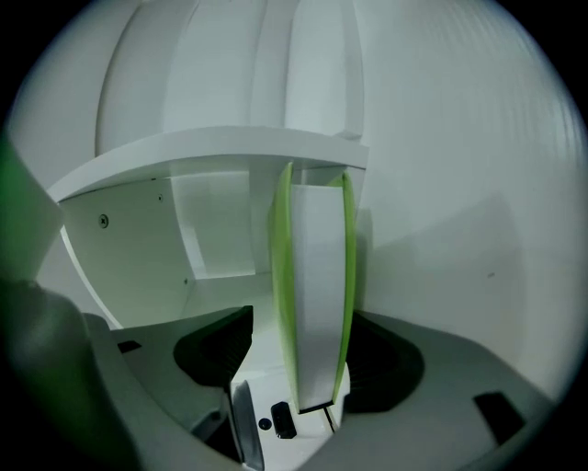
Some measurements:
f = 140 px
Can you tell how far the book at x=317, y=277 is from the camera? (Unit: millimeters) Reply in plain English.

That's 59mm.

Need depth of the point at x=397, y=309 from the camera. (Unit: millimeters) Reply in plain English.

About 60mm from the camera.

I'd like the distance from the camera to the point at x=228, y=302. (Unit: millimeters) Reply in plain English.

It's 268mm away.

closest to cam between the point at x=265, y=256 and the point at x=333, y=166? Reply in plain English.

Closer: the point at x=333, y=166

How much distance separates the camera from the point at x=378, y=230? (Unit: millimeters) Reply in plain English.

The depth is 75mm.

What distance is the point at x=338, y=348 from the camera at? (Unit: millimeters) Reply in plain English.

63mm.

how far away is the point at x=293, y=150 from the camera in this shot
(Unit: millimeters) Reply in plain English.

I'd say 64mm.

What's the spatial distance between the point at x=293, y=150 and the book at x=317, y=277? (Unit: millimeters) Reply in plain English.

Best guess: 63mm.

